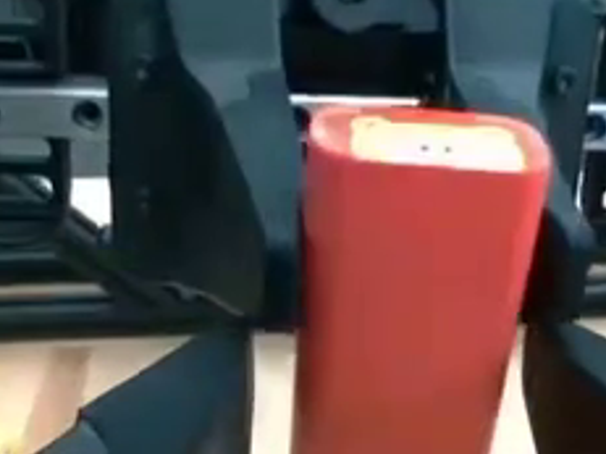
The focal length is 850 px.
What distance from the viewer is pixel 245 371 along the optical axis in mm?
93

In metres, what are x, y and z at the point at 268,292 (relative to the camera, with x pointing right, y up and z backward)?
(-0.004, -0.007, -0.093)

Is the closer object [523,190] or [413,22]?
[523,190]

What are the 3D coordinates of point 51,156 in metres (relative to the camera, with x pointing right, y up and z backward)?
(-0.050, 0.014, -0.167)

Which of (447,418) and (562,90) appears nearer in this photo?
(447,418)

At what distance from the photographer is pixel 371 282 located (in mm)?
88

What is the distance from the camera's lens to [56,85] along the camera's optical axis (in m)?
0.160

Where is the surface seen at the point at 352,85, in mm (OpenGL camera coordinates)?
(10, 28, -167)

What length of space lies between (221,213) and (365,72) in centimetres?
6.5

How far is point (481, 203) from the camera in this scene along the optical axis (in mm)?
84

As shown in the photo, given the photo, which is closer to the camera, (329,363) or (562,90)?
(329,363)

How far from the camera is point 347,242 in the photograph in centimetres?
8.6

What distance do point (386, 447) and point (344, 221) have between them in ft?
0.097

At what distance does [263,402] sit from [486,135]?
365 millimetres

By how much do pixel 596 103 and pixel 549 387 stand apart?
0.093 meters

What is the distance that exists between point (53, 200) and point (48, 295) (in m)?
0.327

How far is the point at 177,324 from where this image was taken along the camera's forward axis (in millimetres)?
482

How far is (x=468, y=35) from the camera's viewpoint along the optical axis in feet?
0.479

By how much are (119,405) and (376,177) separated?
32 mm

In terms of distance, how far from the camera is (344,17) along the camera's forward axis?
161 millimetres

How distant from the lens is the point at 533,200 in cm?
8.4
